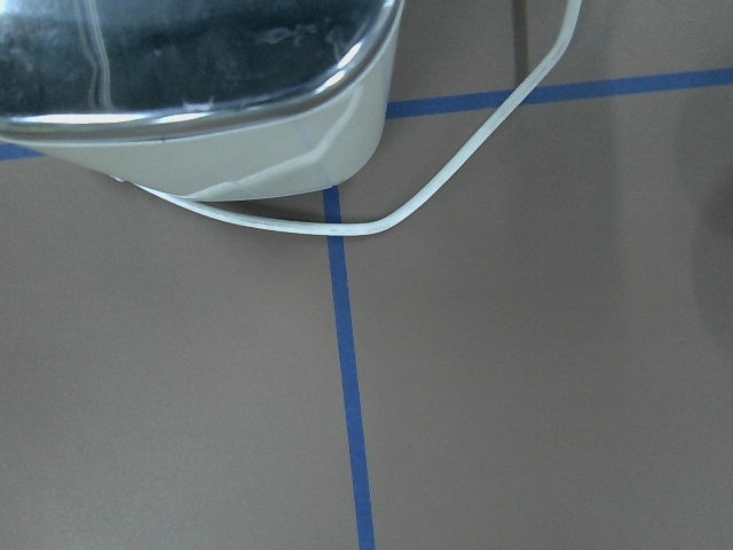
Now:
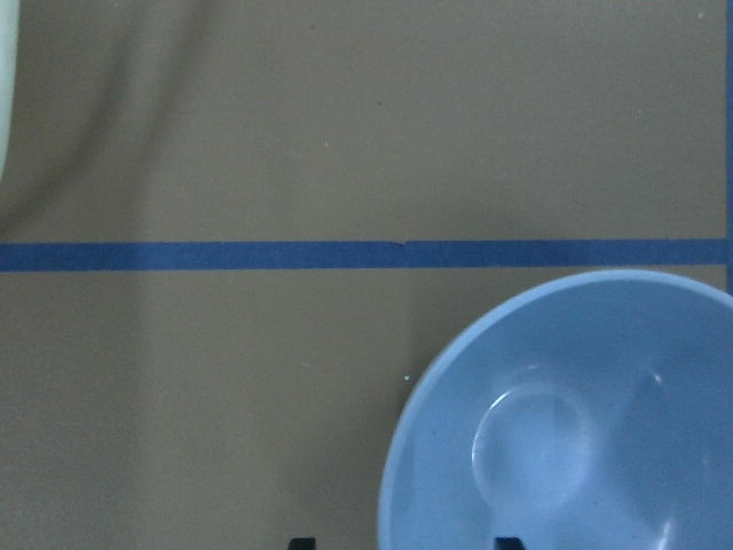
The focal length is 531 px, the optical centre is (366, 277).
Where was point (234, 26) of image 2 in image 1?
out of view
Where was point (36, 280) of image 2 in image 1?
[556, 107]
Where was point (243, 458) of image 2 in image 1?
[677, 199]
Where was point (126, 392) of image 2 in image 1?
[610, 166]
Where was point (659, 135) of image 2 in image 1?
out of view
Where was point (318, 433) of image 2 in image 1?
[719, 182]
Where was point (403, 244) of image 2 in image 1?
out of view
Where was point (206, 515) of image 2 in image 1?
[659, 233]
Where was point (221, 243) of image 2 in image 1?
[655, 77]
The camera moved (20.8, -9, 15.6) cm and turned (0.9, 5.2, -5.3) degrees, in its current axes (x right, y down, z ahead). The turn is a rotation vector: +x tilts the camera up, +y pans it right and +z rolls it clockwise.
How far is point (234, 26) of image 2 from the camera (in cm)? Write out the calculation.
Same point in image 1: out of view, so can't triangulate
Depth by eye: about 18.5 cm
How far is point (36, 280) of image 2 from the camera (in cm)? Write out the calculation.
Same point in image 1: (556, 107)
Lens distortion: small
With the camera's turn undone = (556, 107) rotated by (-0.9, -5.2, 5.3) degrees = (516, 136)
Disparity in x = 516 - 36 = 480 px
Pixels from centre = 516 - 366 = 150 px
Depth = (focal length * move right - pixels from centre * move ahead) / disparity = (531 * 20.8 - 150 * 15.6) / 480 = (11044.8 - 2340) / 480 = 8704.8 / 480 = 18.1 cm
